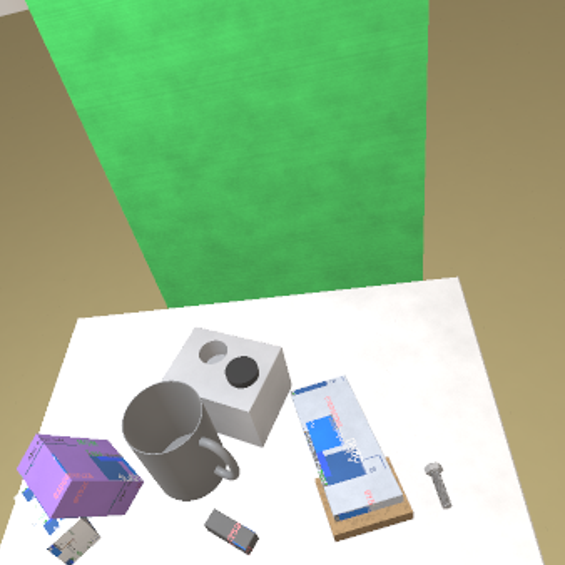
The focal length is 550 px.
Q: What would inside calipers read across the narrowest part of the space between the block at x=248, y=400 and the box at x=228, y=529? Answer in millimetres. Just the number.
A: 91
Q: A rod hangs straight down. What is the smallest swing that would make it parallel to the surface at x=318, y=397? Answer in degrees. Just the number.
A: 81
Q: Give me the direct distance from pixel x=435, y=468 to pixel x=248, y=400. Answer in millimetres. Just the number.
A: 205
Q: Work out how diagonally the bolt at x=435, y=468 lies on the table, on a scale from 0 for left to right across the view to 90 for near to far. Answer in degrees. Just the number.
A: 82
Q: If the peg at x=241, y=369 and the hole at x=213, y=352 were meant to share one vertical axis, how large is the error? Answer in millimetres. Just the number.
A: 53
